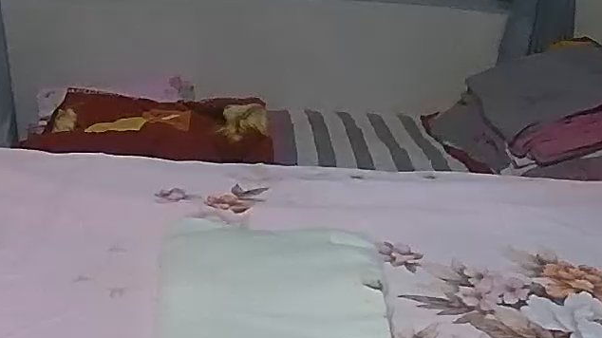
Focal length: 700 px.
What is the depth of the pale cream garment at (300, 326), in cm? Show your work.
Physical size ≈ 18.8 cm
Endpoints: (155, 326), (390, 326)
Apparent size = 390 − 155 = 235 px
Distance = focal length × physical size / apparent size = 700 × 18.8 / 235 = 56.0 cm
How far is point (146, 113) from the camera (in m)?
1.700
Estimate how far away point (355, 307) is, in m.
0.586
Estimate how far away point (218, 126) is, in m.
1.640
